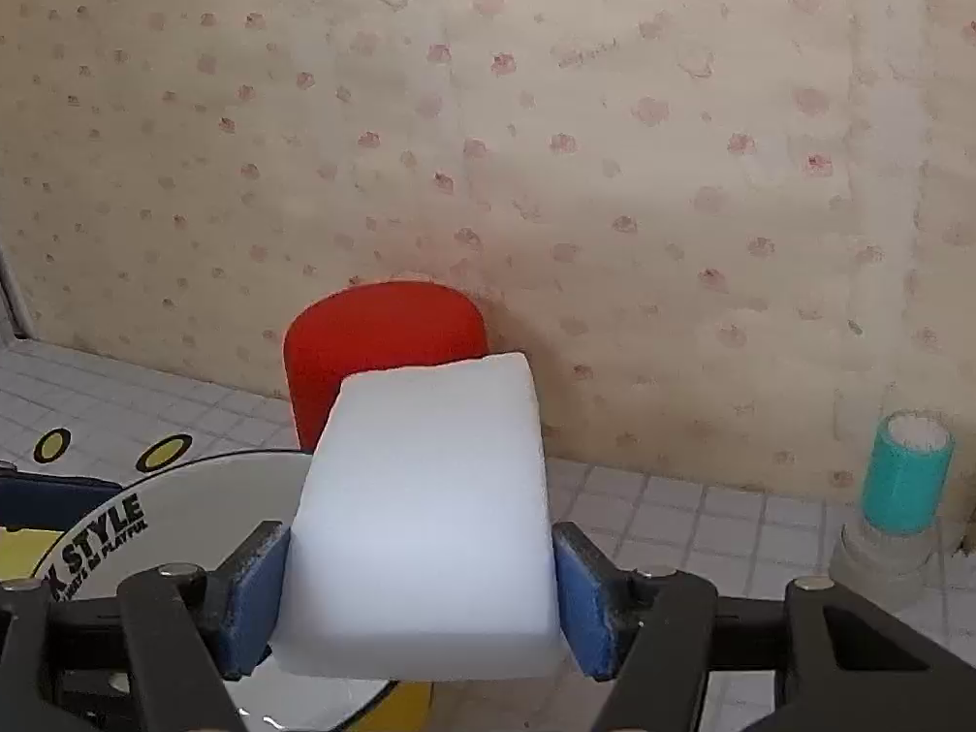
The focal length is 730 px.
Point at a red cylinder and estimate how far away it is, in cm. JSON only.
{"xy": [396, 322], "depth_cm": 25.3}
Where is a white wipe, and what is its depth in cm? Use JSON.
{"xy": [418, 566], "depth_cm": 12.5}
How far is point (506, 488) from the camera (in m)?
0.142
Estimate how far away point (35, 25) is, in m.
0.315
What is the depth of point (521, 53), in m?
0.220
